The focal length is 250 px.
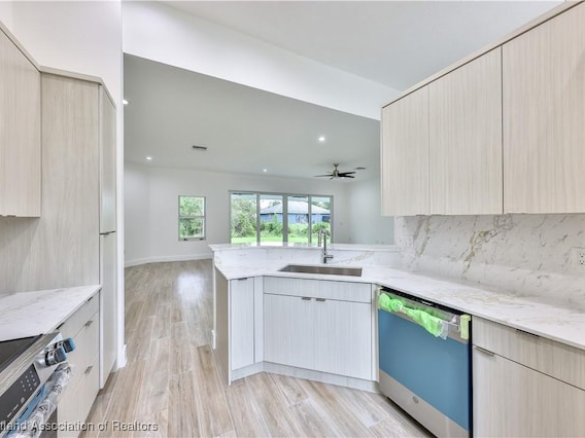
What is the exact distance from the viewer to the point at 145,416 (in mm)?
1719

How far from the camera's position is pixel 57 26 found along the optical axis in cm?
208

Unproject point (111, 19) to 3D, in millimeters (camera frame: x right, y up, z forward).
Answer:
(-1564, 1738, 2189)

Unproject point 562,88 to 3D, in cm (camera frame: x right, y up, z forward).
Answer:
(136, 65, 120)

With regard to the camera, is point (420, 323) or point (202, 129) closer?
point (420, 323)

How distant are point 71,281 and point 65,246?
0.24 metres

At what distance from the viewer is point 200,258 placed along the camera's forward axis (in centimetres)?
814

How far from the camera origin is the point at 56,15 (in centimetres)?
207

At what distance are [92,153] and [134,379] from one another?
1857mm

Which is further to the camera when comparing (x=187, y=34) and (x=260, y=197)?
(x=260, y=197)

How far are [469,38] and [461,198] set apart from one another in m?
2.10

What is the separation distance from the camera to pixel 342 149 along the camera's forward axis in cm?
544

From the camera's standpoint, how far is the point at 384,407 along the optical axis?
176 cm

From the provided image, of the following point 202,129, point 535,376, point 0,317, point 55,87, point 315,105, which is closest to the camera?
point 535,376

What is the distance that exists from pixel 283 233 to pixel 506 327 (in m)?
8.34

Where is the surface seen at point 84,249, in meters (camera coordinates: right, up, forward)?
(-1.45, -0.21, 1.77)

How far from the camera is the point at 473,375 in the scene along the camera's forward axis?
129 centimetres

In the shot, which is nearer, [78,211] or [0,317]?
[0,317]

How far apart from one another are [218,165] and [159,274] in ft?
10.8

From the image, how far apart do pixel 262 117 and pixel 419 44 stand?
7.02 feet

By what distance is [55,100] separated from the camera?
1719 mm

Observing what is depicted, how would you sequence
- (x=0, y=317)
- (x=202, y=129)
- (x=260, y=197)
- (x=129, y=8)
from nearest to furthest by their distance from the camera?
(x=0, y=317), (x=129, y=8), (x=202, y=129), (x=260, y=197)

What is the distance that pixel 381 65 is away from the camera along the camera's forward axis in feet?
10.0
